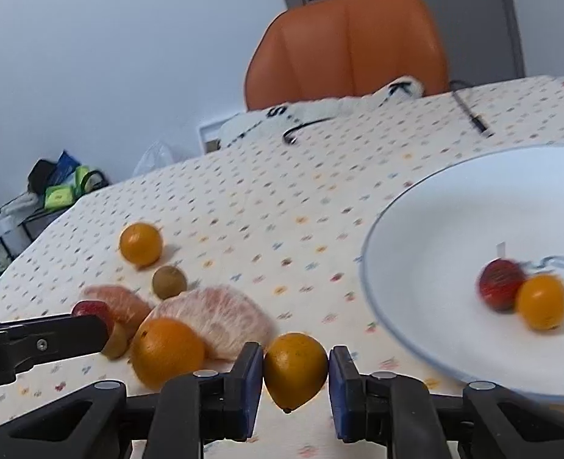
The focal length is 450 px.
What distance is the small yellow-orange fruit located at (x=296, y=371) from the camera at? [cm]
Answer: Roughly 12.1 centimeters.
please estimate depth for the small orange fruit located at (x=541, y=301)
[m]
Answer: The depth is 0.174 meters.
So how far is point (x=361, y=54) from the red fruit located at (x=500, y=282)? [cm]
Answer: ~84.7 centimeters
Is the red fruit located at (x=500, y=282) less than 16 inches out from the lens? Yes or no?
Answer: Yes
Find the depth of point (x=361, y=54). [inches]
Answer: I'd say 36.8 inches.
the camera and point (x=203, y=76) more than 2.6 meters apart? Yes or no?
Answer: No
